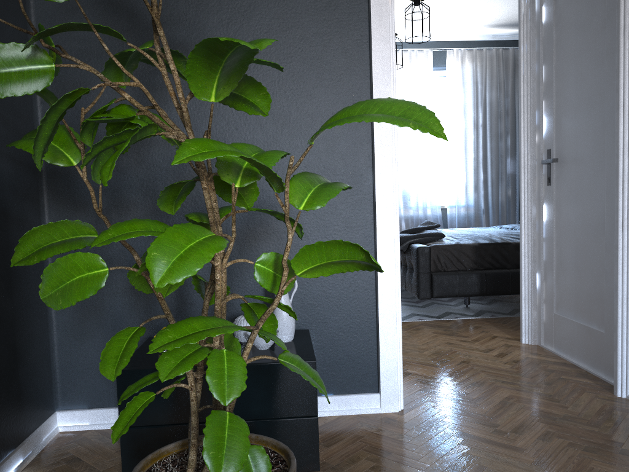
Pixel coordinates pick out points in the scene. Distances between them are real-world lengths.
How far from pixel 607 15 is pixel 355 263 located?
2.19 m

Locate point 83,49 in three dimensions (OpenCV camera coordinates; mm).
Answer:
(-929, -784, 2187)

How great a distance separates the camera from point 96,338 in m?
2.27

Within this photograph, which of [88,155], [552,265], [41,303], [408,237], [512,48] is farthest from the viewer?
[512,48]

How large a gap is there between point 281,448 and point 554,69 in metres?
2.67

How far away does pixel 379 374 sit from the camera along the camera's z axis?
2.35 metres

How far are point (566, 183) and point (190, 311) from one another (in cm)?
211

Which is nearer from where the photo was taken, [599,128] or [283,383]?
[283,383]

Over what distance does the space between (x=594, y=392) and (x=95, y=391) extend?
7.27 feet

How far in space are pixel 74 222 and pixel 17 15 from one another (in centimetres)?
120

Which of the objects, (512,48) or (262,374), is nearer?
(262,374)

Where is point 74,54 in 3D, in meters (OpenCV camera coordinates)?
(-0.96, -0.76, 2.19)

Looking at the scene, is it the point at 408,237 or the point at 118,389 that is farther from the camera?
the point at 408,237

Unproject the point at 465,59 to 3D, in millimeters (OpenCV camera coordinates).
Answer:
(1881, -2304, 6795)

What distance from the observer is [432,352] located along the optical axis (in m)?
3.24

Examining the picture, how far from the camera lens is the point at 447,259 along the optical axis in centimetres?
423

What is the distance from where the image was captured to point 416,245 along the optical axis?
4.21 metres

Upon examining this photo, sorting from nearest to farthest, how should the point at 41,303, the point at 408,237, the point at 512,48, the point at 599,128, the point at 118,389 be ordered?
the point at 118,389 → the point at 41,303 → the point at 599,128 → the point at 408,237 → the point at 512,48

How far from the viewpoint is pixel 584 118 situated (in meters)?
2.78

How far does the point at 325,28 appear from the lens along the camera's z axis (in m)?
2.24

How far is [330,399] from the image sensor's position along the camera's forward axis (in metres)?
2.33

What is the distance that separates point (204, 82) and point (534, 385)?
7.22 ft

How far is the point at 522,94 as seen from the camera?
326cm
